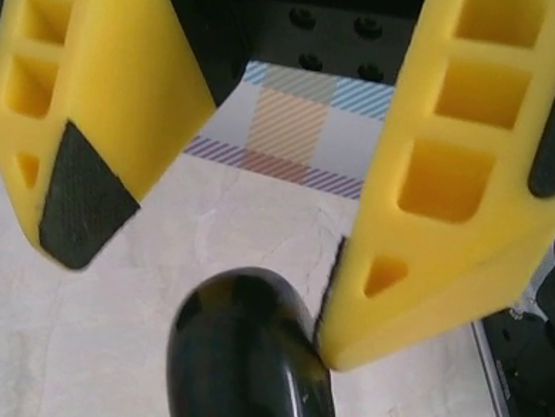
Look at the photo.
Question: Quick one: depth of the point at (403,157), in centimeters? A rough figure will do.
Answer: Roughly 7 cm

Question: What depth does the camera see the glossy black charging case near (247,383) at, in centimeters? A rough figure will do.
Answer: Roughly 6 cm

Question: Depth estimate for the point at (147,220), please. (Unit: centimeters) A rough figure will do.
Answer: Roughly 56 cm

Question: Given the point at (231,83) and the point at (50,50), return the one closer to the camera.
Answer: The point at (50,50)

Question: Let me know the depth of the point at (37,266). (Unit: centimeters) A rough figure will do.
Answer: Roughly 47 cm

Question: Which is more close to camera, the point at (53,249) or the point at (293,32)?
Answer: The point at (53,249)

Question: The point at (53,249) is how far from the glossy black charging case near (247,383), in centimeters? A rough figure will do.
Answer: Roughly 5 cm

